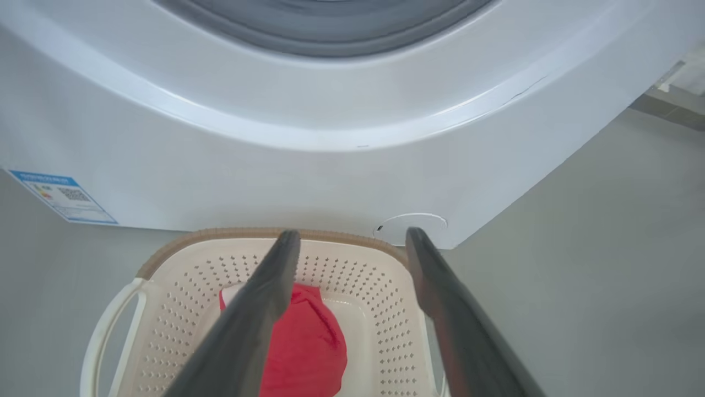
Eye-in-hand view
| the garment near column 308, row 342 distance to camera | 313 mm. |
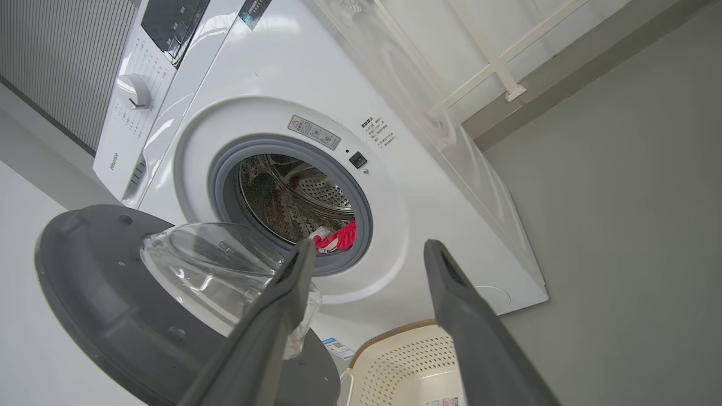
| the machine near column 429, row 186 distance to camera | 421 mm. |
